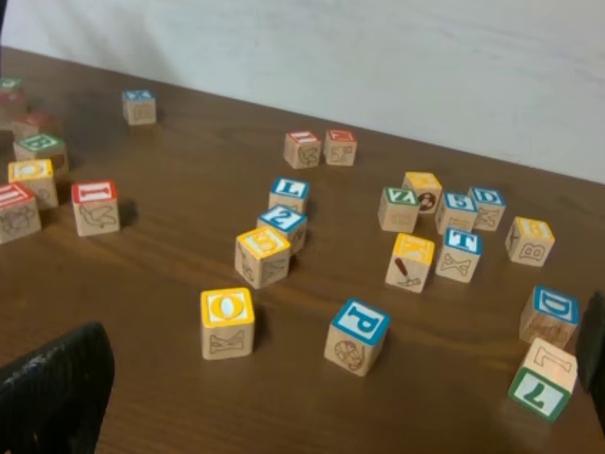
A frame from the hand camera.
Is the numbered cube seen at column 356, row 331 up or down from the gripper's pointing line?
down
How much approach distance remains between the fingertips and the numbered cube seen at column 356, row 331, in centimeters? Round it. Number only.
15
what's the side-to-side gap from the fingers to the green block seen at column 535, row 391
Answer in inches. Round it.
5 to the right
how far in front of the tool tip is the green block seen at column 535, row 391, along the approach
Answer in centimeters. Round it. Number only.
14
